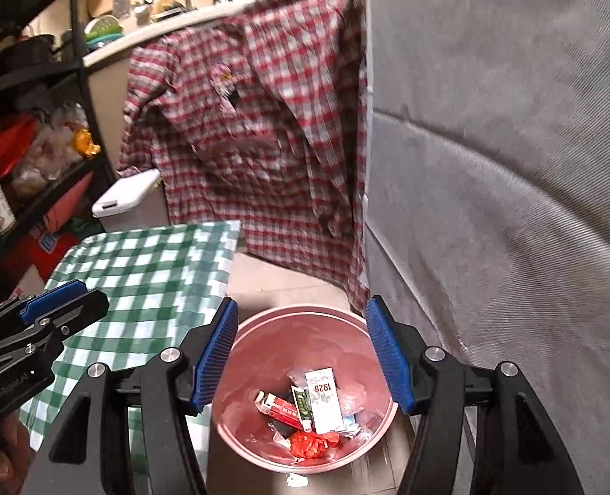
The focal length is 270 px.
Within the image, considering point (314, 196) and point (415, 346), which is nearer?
point (415, 346)

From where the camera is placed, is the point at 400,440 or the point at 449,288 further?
the point at 400,440

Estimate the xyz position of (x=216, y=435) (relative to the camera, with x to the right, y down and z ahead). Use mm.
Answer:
(-106, 230, 255)

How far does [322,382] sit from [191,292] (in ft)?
0.88

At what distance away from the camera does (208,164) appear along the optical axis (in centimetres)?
74.5

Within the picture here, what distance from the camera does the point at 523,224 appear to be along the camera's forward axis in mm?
121

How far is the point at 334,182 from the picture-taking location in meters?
0.50

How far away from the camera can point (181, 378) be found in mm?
68

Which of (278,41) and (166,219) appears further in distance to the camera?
(166,219)

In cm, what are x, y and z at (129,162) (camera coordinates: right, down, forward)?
(-60.6, -29.0, 75.0)

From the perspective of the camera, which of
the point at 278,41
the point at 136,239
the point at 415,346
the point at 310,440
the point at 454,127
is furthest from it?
the point at 136,239

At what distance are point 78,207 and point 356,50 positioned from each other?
3.192 ft

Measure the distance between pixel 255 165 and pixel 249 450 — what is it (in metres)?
0.63

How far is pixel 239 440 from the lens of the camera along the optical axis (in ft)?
0.85

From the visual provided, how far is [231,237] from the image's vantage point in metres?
0.51

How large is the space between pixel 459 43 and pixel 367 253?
1.234 ft

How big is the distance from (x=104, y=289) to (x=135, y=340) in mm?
165

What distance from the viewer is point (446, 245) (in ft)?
0.74

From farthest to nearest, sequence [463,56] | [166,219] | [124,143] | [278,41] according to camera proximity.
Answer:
[166,219], [124,143], [278,41], [463,56]

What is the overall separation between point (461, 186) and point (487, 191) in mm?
34

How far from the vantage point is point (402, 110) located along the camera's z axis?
0.27 m

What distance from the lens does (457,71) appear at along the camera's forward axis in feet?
0.49

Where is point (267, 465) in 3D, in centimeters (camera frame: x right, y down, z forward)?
(-4.0, 24.0, 21.9)
